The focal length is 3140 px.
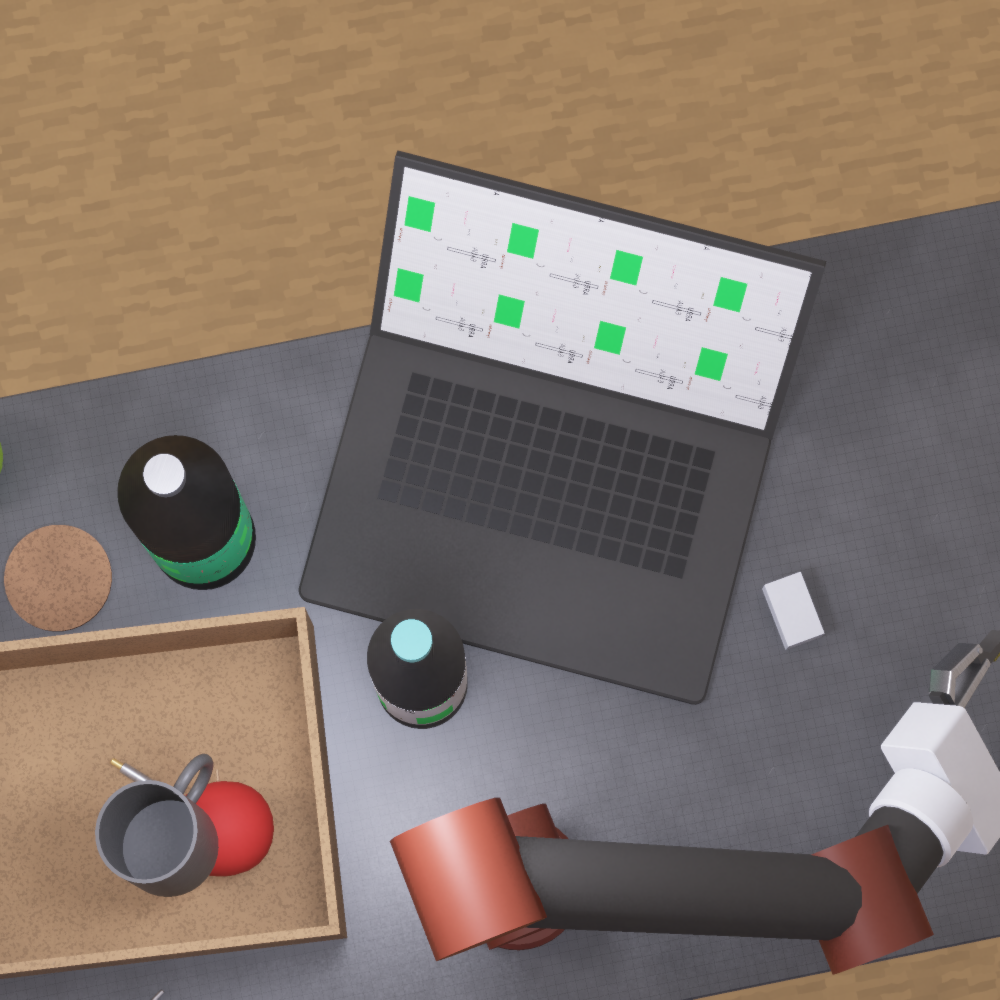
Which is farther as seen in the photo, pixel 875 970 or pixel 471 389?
pixel 875 970

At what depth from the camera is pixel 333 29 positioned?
11.991 feet

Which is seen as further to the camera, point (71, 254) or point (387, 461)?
point (71, 254)

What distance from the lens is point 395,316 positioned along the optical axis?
2625 mm

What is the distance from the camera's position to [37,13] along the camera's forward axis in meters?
3.66

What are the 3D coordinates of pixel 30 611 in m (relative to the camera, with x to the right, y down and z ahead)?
(-0.391, 0.093, 2.619)

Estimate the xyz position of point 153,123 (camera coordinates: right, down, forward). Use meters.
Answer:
(-0.401, -0.436, 3.637)

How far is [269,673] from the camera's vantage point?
261.1cm

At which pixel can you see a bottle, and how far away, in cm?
[418,668], 236.8 cm

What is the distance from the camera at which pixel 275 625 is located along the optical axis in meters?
2.54

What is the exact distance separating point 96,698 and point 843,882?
655 millimetres

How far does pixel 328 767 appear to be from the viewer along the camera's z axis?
2.59 m

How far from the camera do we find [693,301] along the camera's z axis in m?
2.53

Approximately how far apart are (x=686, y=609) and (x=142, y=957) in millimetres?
532

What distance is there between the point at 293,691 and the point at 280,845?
5.03 inches

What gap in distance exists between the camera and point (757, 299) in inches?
98.85

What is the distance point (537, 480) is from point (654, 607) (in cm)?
14.4

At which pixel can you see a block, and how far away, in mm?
(793, 610), 2597 mm

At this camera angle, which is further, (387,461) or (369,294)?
(369,294)
